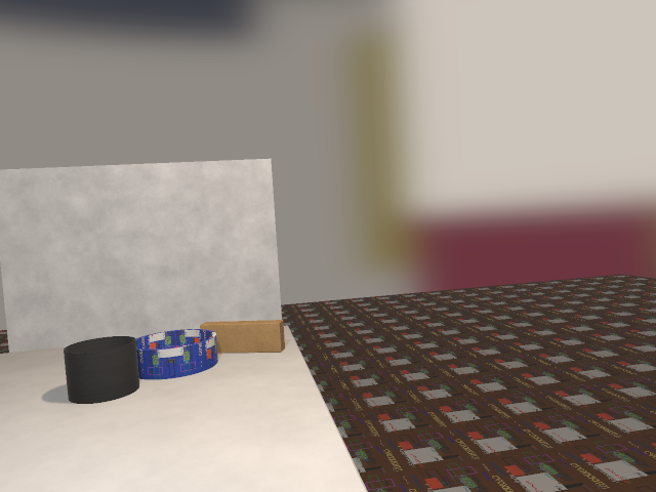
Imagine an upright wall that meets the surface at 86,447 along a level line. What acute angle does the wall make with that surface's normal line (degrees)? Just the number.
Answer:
0
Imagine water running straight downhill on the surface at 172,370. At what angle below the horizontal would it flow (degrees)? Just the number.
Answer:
90
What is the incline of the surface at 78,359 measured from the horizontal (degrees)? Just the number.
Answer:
90
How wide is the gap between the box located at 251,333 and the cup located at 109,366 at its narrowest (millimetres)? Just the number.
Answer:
137
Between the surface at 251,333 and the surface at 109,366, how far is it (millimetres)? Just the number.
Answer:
225
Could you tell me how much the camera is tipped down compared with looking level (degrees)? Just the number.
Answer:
3
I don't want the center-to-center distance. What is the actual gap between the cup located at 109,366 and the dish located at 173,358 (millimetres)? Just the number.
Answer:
12
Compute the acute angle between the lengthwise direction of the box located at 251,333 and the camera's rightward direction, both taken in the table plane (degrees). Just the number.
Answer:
10
